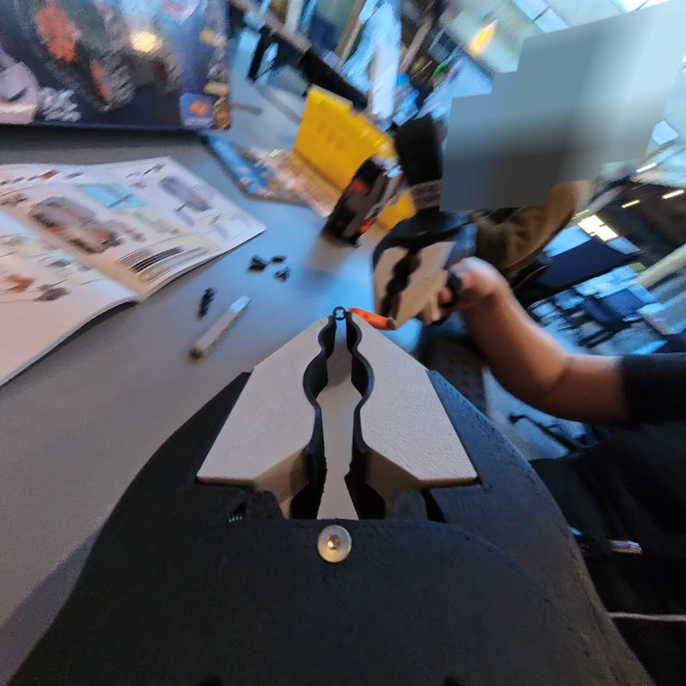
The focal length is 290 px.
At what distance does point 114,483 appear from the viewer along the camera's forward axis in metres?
0.130

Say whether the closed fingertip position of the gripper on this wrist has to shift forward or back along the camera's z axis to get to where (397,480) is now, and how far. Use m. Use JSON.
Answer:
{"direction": "back", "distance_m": 0.087}

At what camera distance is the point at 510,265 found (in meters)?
1.069

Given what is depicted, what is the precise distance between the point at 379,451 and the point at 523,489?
0.104 ft

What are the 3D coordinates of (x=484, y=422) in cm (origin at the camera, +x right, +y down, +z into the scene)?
(3.8, 2.1, 7.7)

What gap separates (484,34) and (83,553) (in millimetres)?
7441

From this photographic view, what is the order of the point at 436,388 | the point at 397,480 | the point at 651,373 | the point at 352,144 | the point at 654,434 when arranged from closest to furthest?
the point at 397,480 → the point at 436,388 → the point at 654,434 → the point at 651,373 → the point at 352,144

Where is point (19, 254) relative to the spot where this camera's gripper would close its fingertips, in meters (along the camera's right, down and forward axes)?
(-0.171, -0.033, 0.000)

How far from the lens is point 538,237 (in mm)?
1000

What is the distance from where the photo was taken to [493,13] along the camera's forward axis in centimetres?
466.2

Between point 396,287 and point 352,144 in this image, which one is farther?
point 352,144

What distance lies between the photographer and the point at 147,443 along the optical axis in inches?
5.74

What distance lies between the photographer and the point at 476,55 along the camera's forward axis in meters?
4.951

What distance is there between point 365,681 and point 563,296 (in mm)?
4802

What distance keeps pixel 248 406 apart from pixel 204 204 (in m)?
0.293

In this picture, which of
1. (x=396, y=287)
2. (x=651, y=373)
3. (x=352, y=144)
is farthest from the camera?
(x=352, y=144)

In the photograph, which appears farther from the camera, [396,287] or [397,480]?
[396,287]

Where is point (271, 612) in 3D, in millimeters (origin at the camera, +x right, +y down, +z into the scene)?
(-11, 40, 43)

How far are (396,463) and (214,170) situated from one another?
415mm

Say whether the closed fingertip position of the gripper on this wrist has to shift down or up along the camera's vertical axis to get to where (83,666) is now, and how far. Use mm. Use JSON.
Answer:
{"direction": "down", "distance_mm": 57}

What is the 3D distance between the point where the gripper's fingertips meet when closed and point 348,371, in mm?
118

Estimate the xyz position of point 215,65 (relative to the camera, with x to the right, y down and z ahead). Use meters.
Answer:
(-0.152, -0.330, 0.343)

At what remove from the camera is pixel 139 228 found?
22.1 centimetres

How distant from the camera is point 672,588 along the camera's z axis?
211mm

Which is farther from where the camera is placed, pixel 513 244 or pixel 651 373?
pixel 513 244

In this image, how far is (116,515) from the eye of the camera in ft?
0.191

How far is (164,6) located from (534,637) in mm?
462
